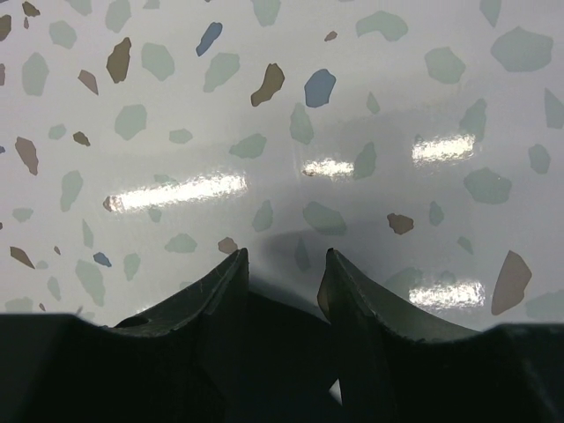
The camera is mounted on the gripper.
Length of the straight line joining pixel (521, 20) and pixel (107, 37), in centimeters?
17.3 cm.

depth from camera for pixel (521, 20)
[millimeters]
124 mm.

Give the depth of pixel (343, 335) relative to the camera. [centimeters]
10.5 cm.

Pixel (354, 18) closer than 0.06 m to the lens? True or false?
False.

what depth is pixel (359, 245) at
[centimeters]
15.1 cm.

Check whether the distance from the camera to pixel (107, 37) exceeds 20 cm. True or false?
False.

